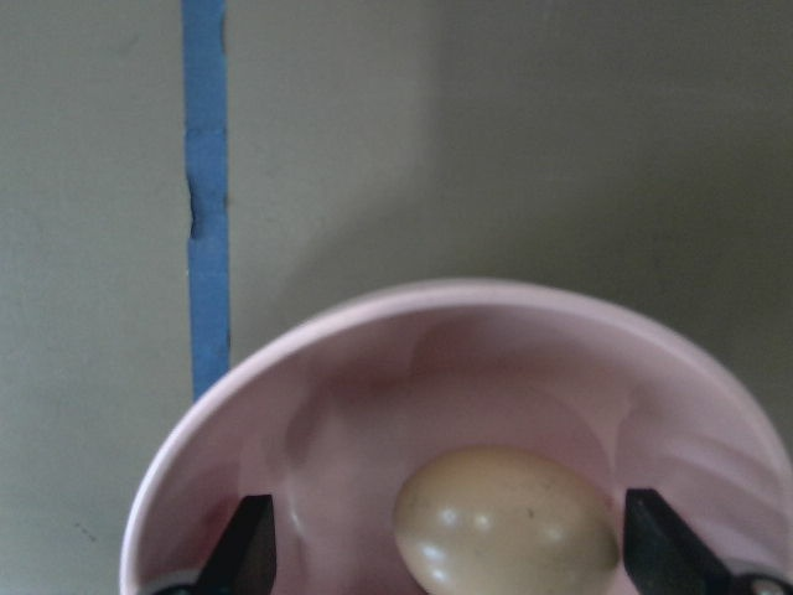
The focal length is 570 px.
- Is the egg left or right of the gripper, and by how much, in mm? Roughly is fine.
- 10 millimetres right.
